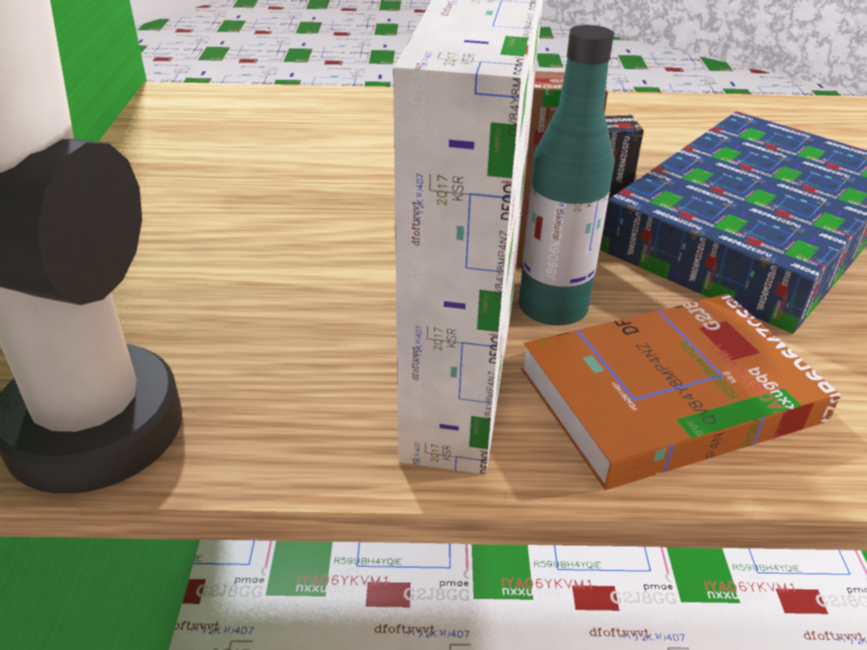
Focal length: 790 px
Who is nearer to the camera, the box seen at column 748, row 217 or the bottle seen at column 570, row 188?
bottle
Which is farther from the spot the photo was taken from, the surface at column 13, row 414 or the surface at column 682, row 323?
surface at column 682, row 323
Work out how far the book seen at column 674, row 388 is from the camera's viewpoint. Measure in metres. Number only.
0.562
depth of the surface at column 349, row 355
Measure in metres. Number only.
0.625
For my depth test, please say which of the surface at column 677, row 243 and the surface at column 232, row 77 is the farther object.
surface at column 232, row 77
Identify whichever of the surface at column 89, row 324 and the surface at column 728, row 184 lies farther from the camera.
surface at column 728, row 184
